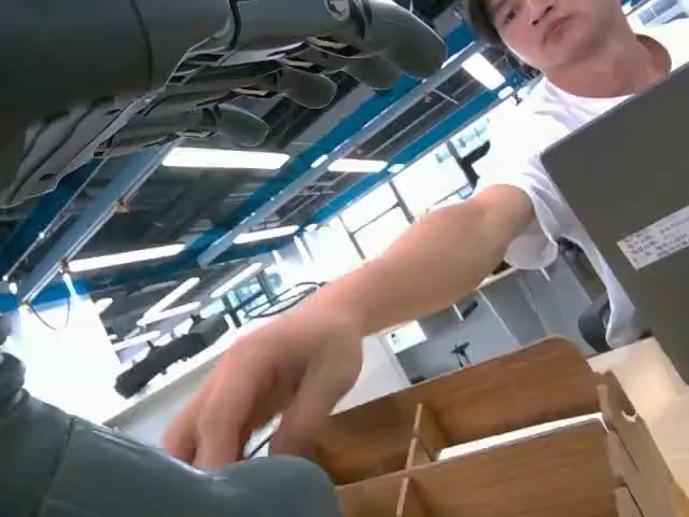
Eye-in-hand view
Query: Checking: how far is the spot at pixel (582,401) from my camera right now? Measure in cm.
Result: roughly 25.9 centimetres
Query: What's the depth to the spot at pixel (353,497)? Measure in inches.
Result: roughly 10.6 inches
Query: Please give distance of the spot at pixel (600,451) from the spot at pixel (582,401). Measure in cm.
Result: roughly 5.5 centimetres
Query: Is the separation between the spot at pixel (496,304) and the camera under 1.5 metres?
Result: no
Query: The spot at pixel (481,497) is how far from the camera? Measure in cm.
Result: roughly 23.7 centimetres
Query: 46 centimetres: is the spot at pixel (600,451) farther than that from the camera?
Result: no
